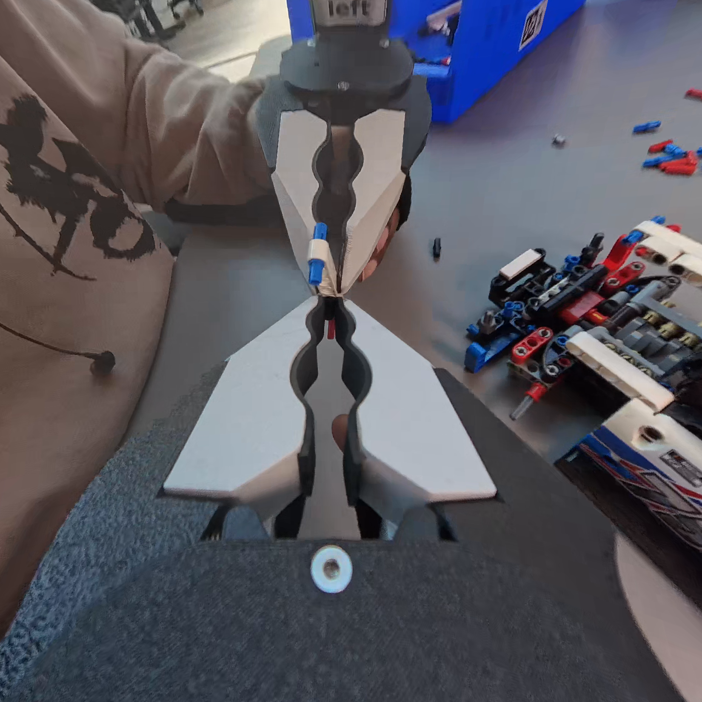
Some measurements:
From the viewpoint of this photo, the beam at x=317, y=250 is 0.126m away.
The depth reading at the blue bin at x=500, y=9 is 0.275m.
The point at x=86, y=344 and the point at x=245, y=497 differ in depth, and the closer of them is the point at x=245, y=497.
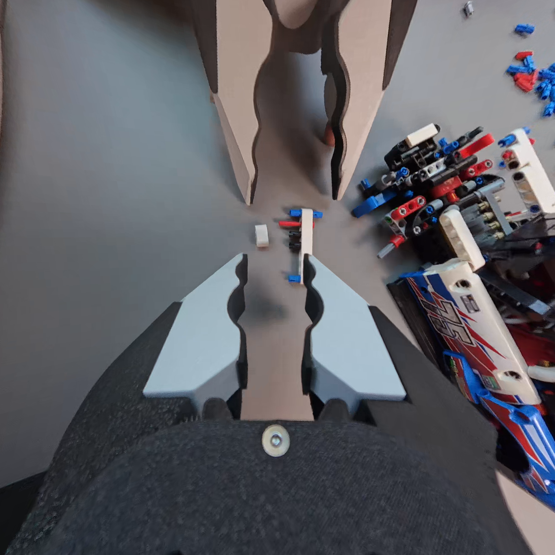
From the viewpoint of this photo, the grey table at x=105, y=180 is 0.155m away.
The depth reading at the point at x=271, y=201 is 0.172m.
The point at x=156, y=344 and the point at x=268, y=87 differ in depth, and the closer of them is the point at x=156, y=344.
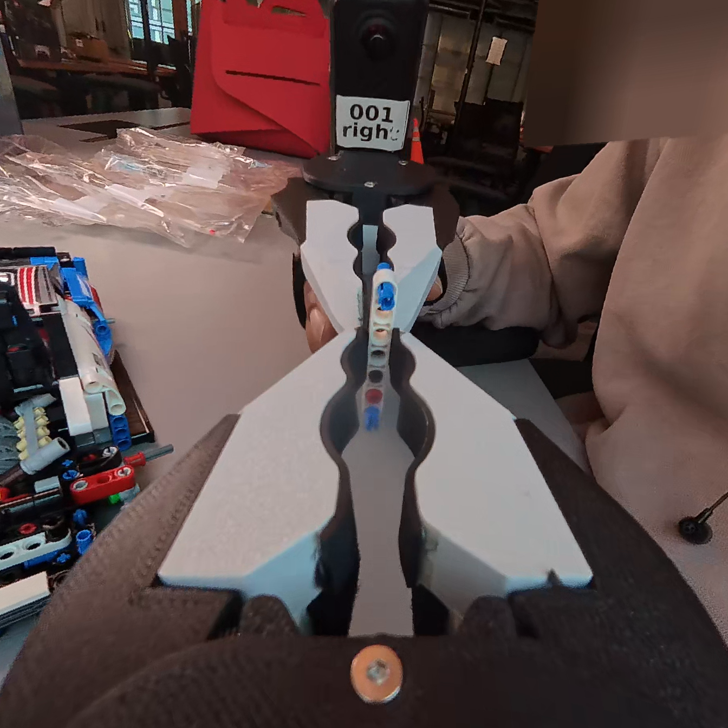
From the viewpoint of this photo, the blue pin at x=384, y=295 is 0.128m away.
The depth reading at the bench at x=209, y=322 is 0.375m.
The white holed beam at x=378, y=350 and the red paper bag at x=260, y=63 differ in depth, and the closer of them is the white holed beam.
